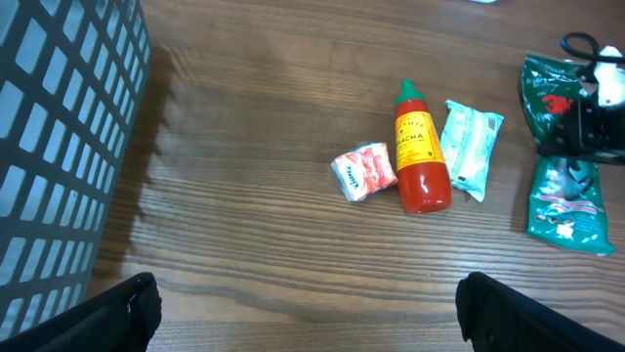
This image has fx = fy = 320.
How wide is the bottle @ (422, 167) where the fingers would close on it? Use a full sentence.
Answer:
The real-world width of the bottle @ (422, 167) is close to 0.048 meters.
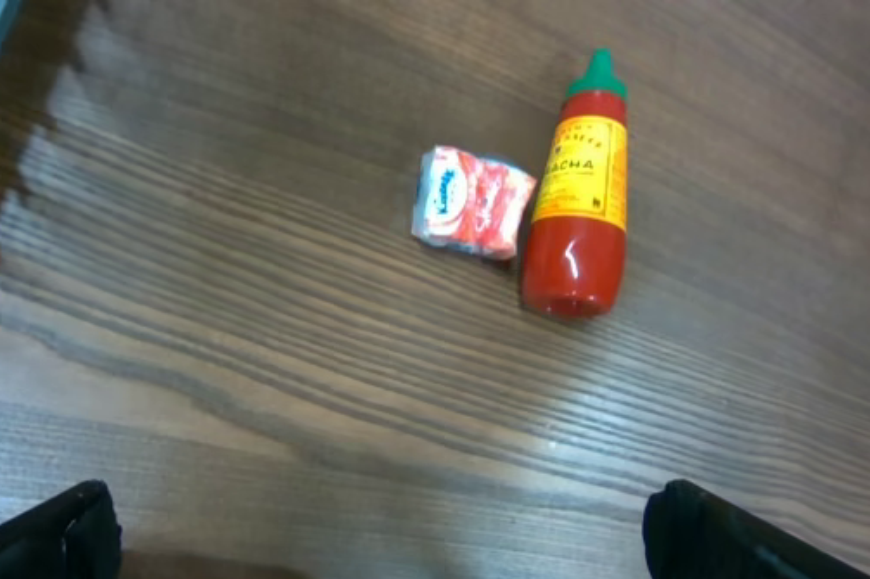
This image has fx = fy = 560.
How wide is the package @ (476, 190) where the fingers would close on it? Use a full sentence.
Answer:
The real-world width of the package @ (476, 190) is close to 0.064 meters.
